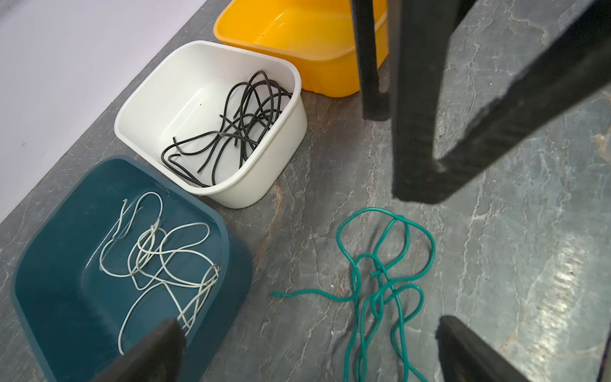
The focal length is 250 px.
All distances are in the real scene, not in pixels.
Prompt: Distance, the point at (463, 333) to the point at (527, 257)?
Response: 16.0 centimetres

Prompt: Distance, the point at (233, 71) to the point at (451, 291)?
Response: 34.6 centimetres

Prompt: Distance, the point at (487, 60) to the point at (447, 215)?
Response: 17.8 centimetres

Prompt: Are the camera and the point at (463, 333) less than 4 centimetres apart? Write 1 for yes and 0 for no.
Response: 0

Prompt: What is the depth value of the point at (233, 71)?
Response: 35.3 centimetres

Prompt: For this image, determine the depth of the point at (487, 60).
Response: 27.7 centimetres

